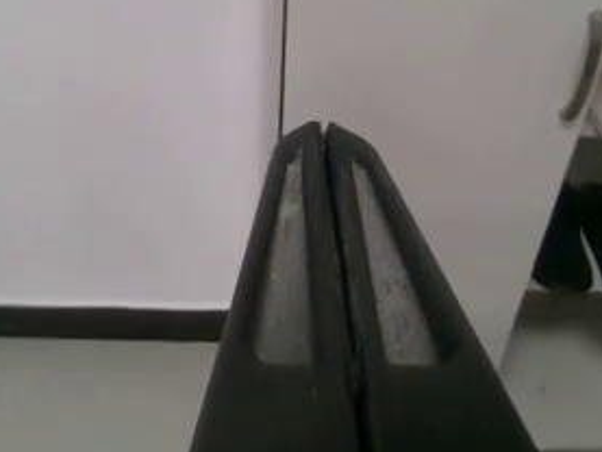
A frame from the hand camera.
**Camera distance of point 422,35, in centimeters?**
46.1

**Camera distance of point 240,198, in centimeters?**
87.4

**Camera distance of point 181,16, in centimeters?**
70.9

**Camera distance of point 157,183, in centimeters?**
85.3

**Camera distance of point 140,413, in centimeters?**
95.7

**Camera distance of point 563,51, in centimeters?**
48.0

